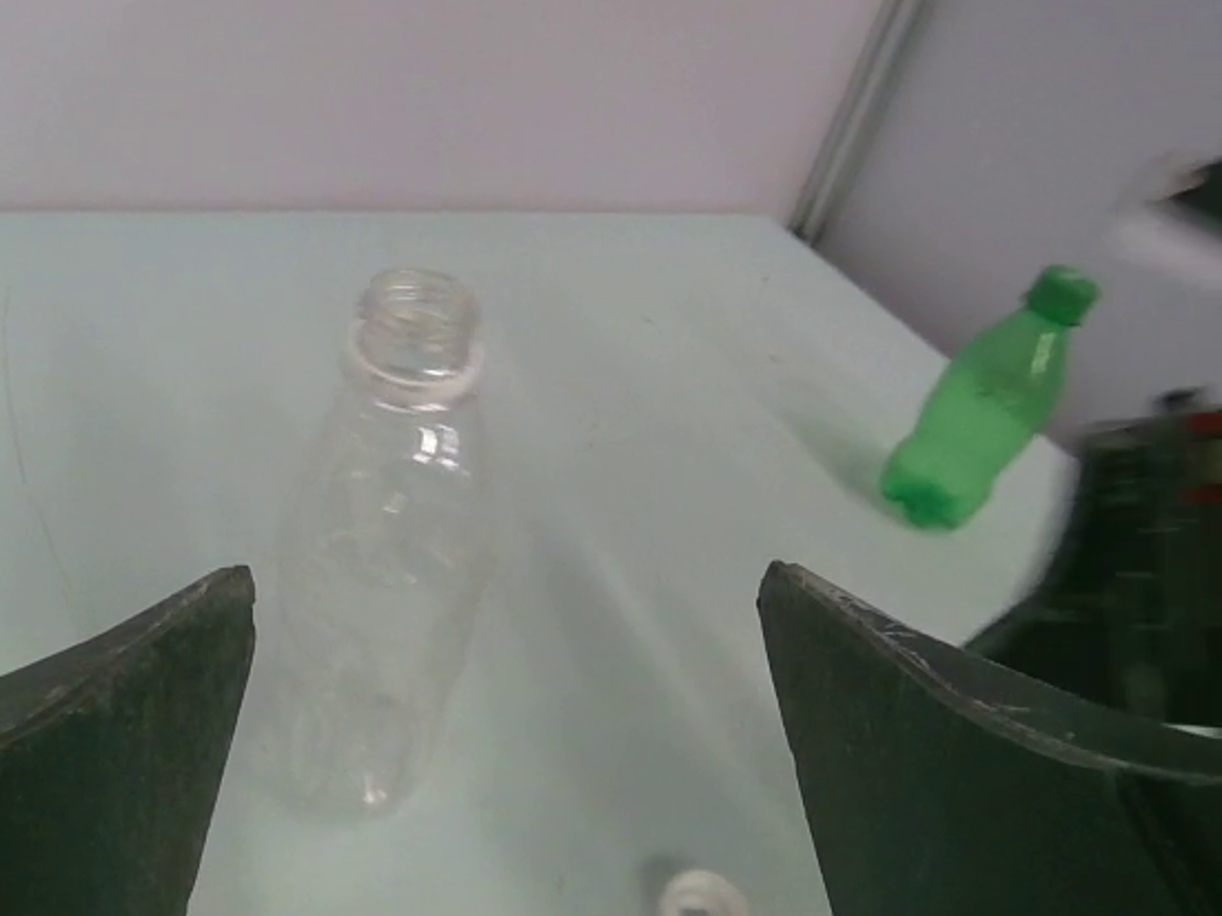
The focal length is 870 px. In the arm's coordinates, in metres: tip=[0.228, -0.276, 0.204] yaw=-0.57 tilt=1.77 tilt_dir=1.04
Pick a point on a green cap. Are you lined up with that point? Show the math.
Green cap: pixel (1061, 293)
Where the gripper would land if it went straight down: below the picture
Error right in the picture ~ 0.289 m
Error up in the picture ~ 0.294 m
Picture right, in the arm's axes = (cos(yaw), sin(yaw)) = (cos(-0.57), sin(-0.57)) = (0.842, -0.540)
Picture up, in the arm's axes = (-sin(yaw), cos(yaw)) = (0.540, 0.842)
Move = error right * picture right + error up * picture up = 0.289 * (0.842, -0.540) + 0.294 * (0.540, 0.842) = (0.402, 0.091) m
Goal = tip + move = (0.228, -0.276) + (0.402, 0.091) = (0.630, -0.185) m
Length of the move = sqrt(0.402**2 + 0.091**2) = 0.412 m
Lined up (within 0.02 m)? 0.412 >= 0.02, so no
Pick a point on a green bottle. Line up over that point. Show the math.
Green bottle: pixel (996, 393)
Where the gripper would land if it went straight down: below the picture
Error right in the picture ~ 0.287 m
Error up in the picture ~ 0.292 m
Picture right, in the arm's axes = (cos(yaw), sin(yaw)) = (cos(-0.57), sin(-0.57)) = (0.842, -0.540)
Picture up, in the arm's axes = (-sin(yaw), cos(yaw)) = (0.540, 0.842)
Move = error right * picture right + error up * picture up = 0.287 * (0.842, -0.540) + 0.292 * (0.540, 0.842) = (0.399, 0.091) m
Goal = tip + move = (0.228, -0.276) + (0.399, 0.091) = (0.627, -0.185) m
Length of the move = sqrt(0.399**2 + 0.091**2) = 0.409 m
Already lined up (within 0.02 m)? 0.409 >= 0.02, so no
